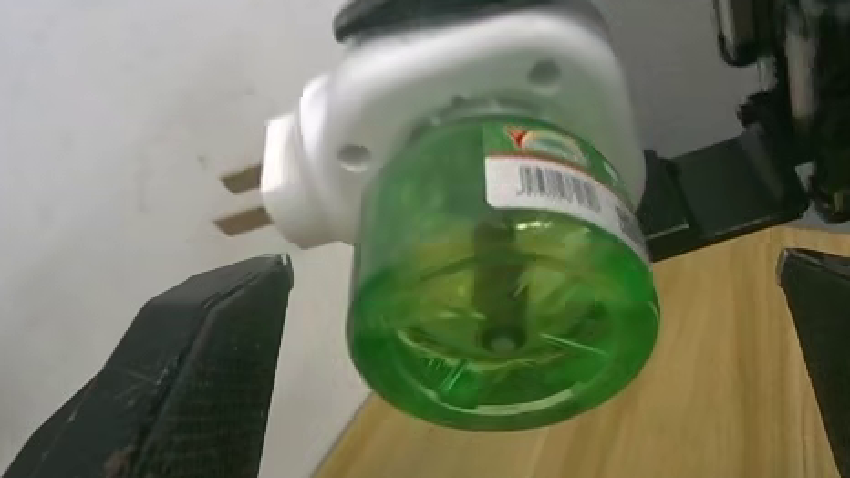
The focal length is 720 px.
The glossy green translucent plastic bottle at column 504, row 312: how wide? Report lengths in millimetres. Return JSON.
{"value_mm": 41}
